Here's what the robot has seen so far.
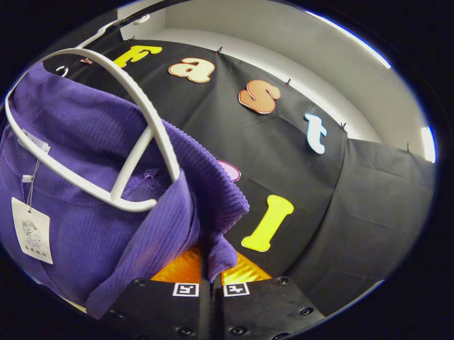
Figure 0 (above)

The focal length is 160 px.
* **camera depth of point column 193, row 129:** 547 mm
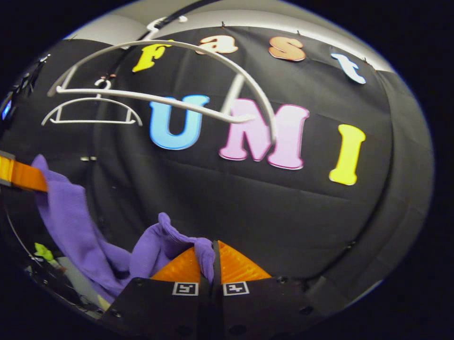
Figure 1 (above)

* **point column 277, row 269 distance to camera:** 615 mm
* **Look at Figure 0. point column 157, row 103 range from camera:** 518 mm
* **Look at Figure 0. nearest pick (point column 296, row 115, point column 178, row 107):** Point column 178, row 107
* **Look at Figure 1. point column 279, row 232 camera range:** 586 mm
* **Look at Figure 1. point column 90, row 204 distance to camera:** 637 mm
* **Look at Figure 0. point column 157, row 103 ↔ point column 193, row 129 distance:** 207 mm
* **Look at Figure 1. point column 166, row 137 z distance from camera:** 612 mm
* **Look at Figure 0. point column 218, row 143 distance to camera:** 567 mm
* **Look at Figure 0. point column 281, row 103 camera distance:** 698 mm
